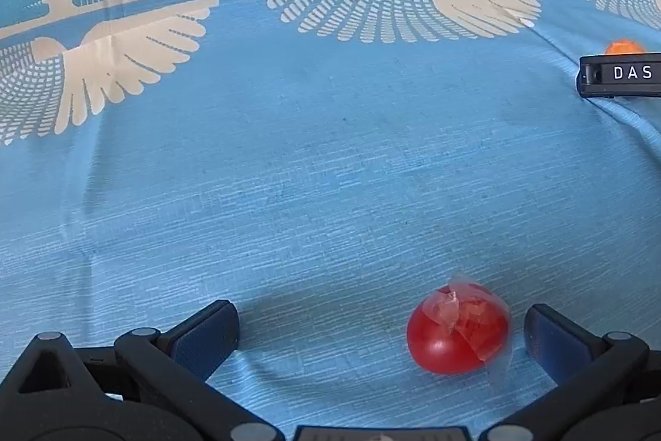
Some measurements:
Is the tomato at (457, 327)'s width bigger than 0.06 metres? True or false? false
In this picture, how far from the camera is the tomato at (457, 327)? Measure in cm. 12.5 centimetres
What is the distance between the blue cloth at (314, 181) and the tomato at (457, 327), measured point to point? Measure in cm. 9.9 centimetres
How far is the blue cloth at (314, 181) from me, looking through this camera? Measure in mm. 195 millimetres
